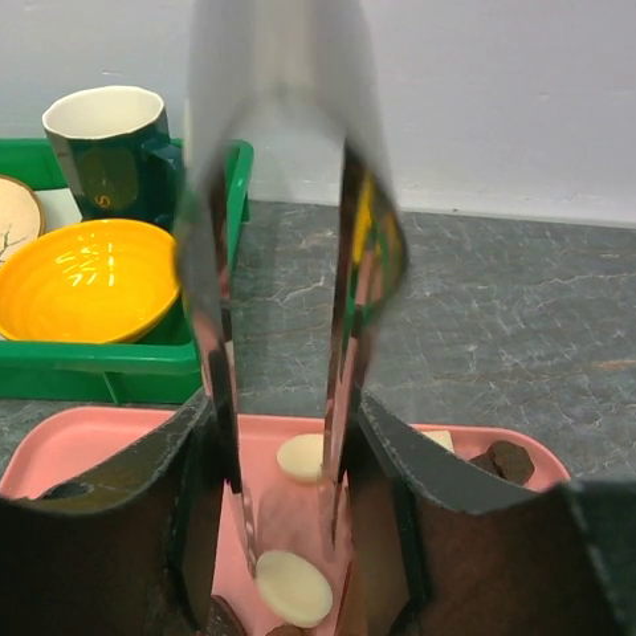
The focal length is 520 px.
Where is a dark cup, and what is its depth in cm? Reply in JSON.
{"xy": [119, 162], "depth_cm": 35.3}
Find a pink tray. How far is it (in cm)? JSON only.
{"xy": [76, 437], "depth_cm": 30.6}
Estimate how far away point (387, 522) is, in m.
0.082
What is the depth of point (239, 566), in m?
0.256
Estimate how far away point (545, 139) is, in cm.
44.4
